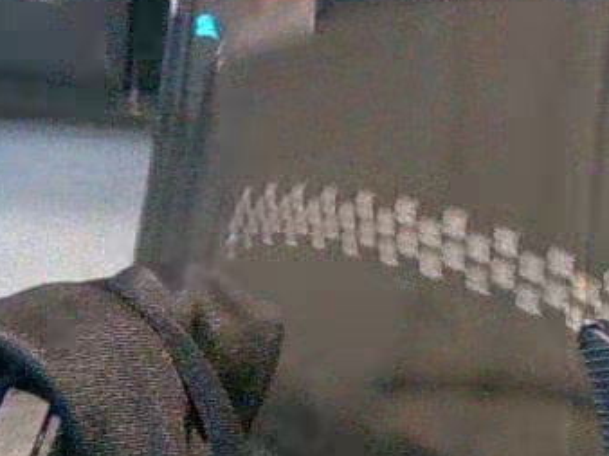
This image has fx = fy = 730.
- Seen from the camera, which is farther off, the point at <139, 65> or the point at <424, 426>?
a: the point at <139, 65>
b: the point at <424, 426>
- a: the point at <139, 65>
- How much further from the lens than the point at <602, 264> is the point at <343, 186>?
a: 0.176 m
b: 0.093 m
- b: 0.093 m
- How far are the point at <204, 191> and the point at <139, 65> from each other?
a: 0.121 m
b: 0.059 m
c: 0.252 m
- c: 0.252 m
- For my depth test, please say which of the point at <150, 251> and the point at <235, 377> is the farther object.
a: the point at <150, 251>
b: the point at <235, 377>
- a: the point at <150, 251>
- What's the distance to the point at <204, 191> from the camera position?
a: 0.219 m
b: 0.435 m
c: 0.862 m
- b: 0.435 m
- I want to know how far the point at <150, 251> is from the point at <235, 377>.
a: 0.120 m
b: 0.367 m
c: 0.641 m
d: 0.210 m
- b: 0.367 m
